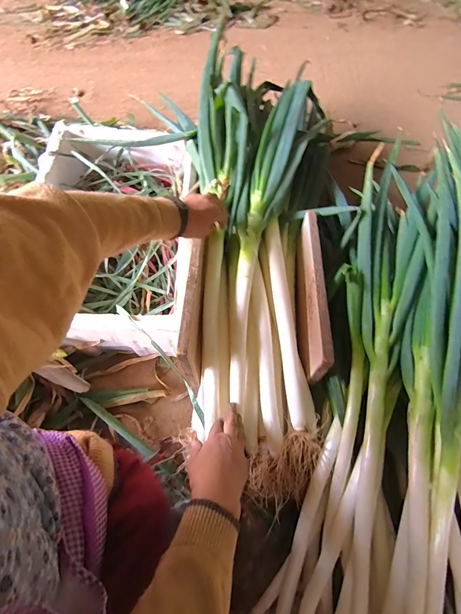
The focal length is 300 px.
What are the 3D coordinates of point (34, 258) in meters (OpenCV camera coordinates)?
(-0.160, -0.040, 0.246)

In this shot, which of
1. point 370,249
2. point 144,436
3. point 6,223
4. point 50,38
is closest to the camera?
point 6,223

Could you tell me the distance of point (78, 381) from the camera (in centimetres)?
65.8

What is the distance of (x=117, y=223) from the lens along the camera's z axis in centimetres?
36.5

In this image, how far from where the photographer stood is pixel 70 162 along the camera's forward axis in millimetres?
728

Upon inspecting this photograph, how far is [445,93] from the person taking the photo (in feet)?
4.416

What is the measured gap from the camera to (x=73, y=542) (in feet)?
0.909

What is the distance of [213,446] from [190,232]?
325 millimetres

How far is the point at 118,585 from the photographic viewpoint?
0.959 ft

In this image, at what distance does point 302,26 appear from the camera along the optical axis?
154.0cm

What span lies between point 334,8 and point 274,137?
1.575 meters

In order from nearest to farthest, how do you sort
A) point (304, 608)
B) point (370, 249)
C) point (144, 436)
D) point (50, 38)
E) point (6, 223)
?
point (6, 223) < point (304, 608) < point (370, 249) < point (144, 436) < point (50, 38)

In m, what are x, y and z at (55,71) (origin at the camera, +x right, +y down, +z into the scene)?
(-0.743, -1.002, 1.281)

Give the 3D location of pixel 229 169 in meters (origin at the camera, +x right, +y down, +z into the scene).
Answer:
(-0.002, -0.287, 0.629)

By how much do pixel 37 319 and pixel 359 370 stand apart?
1.515 ft

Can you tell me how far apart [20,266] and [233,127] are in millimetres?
565

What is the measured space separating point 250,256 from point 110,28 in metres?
1.592

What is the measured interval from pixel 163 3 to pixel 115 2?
0.231 m

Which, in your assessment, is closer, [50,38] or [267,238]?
[267,238]

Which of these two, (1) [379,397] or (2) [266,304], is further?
(2) [266,304]

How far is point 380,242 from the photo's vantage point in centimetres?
57.9

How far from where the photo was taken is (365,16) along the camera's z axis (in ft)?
5.180
